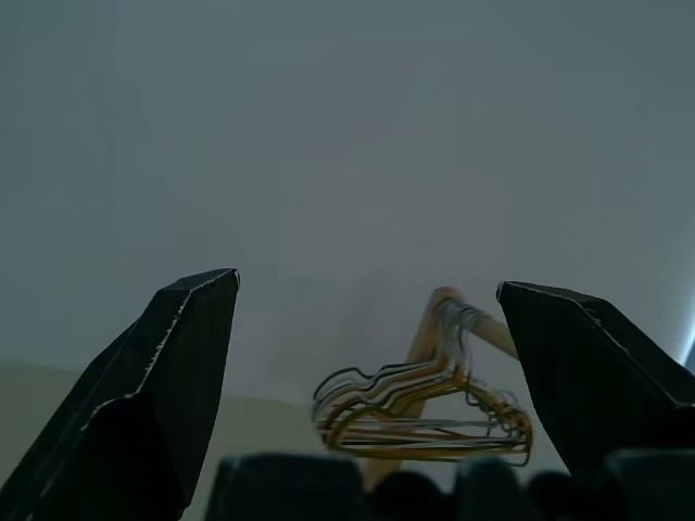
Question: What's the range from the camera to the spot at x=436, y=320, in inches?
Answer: The camera is separated from the spot at x=436, y=320 by 23.5 in.

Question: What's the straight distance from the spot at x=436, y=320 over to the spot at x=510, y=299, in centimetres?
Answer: A straight line from the spot at x=436, y=320 to the spot at x=510, y=299 would be 50.9 cm long.

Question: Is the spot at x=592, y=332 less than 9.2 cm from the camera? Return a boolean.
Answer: True

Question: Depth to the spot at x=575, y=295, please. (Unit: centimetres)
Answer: The distance between the lens and the spot at x=575, y=295 is 8.1 cm.

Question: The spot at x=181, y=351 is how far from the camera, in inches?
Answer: The spot at x=181, y=351 lies at roughly 2.7 in from the camera.

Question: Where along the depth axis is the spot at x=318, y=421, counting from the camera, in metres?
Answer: The spot at x=318, y=421 appears at a camera distance of 0.531 m.

